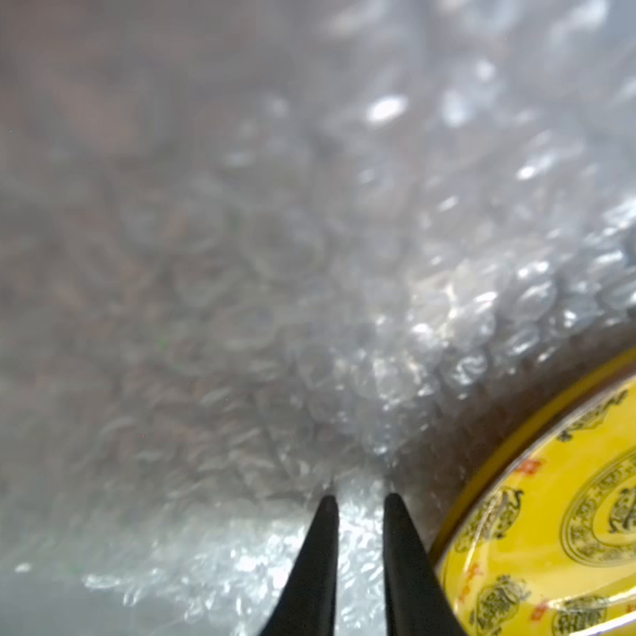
* **claw alignment to the bubble wrap sheet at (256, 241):** Left by 21 millimeters; up by 69 millimeters
